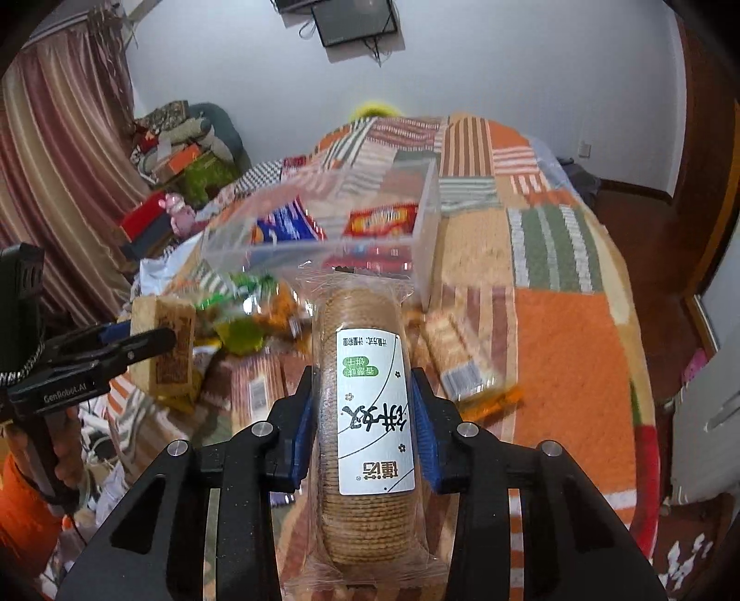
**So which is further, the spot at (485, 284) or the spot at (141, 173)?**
the spot at (141, 173)

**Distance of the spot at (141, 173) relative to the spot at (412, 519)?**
217.2 centimeters

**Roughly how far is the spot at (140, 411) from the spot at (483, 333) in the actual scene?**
35.6 centimeters

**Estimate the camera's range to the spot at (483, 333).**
21.4 centimeters

